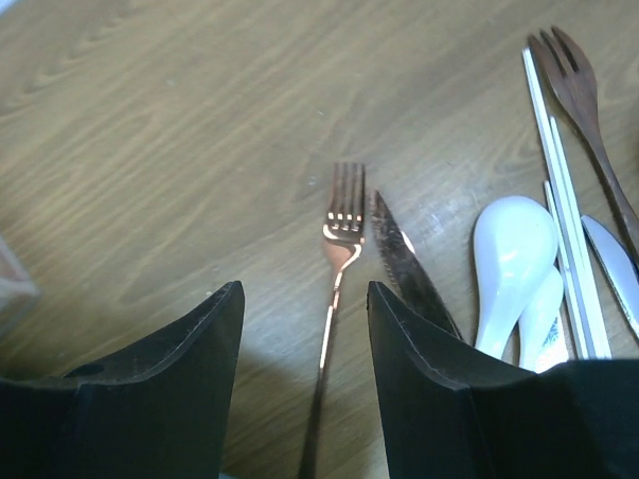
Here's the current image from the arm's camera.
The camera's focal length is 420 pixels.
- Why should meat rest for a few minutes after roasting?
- Resting helps the meat hold on to its juices when it is cut.
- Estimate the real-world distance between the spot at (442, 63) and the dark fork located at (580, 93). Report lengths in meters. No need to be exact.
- 0.08 metres
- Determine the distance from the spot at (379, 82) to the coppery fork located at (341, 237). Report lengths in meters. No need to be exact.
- 0.10 metres
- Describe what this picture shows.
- A black two-fingered gripper is held over a wooden surface with forks, knives, white spoons and pale chopsticks laid out on it.
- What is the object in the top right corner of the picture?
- It is a dark brown fork.
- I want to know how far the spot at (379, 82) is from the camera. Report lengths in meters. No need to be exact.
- 0.25 metres
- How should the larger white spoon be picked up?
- Grip it gently by the handle and avoid dropping it, since it could chip or break.
